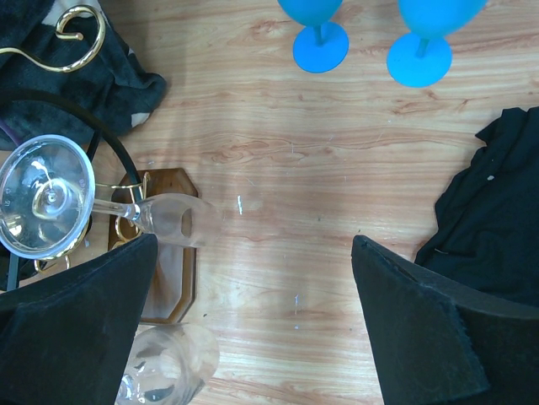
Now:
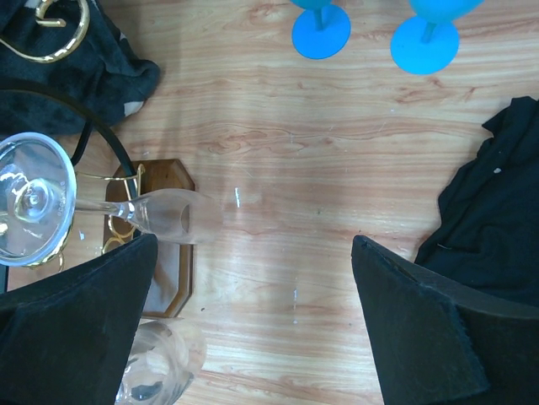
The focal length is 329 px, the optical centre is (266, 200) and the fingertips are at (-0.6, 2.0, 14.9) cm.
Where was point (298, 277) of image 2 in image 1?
[299, 282]
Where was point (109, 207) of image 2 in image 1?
[117, 208]
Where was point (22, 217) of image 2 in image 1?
[40, 214]
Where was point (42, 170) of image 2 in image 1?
[61, 170]
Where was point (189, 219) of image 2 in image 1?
[191, 225]
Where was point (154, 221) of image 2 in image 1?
[158, 224]
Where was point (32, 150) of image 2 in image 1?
[53, 151]
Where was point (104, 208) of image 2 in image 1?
[113, 209]
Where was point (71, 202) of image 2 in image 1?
[90, 199]
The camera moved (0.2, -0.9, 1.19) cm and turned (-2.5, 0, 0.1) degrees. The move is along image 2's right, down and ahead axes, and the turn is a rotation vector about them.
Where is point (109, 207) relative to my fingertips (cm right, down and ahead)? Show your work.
Match in image 1: (117, 208)
Lens distortion: small
Without the rotation = (117, 208) rotated by (2.5, 0, -0.1) degrees = (117, 194)
Shift in y = 194 − 207 = -13 px
Pixels from centre = 194 − 200 = -6 px
Depth = (focal length × move down − pixels from centre × move ahead) / shift = (329 × (-0.9) − (-6) × 1.19) / (-13) = (-296.1 − (-7.14)) / (-13) = -288.96 / (-13) = 22.2 cm
Right of the camera = (x − centre x) × depth / focal length = (109 − 266) × 22.2 / 329 = -10.6 cm
Down from the camera = (y − centre y) × depth / focal length = (207 − 200) × 22.2 / 329 = 0.5 cm
Offset = (right, down, depth) − fingertips = (-10.6, 0.5, 22.2) − (-0.6, 2.0, 14.9) = (-10.0, -1.5, 7.3) cm
Between the fingers? no
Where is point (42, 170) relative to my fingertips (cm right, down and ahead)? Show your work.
Match in image 1: (61, 170)
Lens distortion: small
Without the rotation = (61, 170) rotated by (2.5, 0, -0.1) degrees = (60, 156)
Shift in x = 60 − 42 = 18 px
Pixels from centre = 60 − 266 = -206 px
Depth = (focal length × move right − pixels from centre × move ahead) / shift = (329 × 0.2 − (-206) × 1.19) / 18 = (65.8 − (-245.14)) / 18 = 310.94 / 18 = 17.3 cm
Right of the camera ≈ -12.0 cm
Down from the camera ≈ -1.6 cm
Offset = (right, down, depth) − fingertips = (-12.0, -1.6, 17.3) − (-0.6, 2.0, 14.9) = (-11.4, -3.6, 2.4) cm
Between the fingers? no
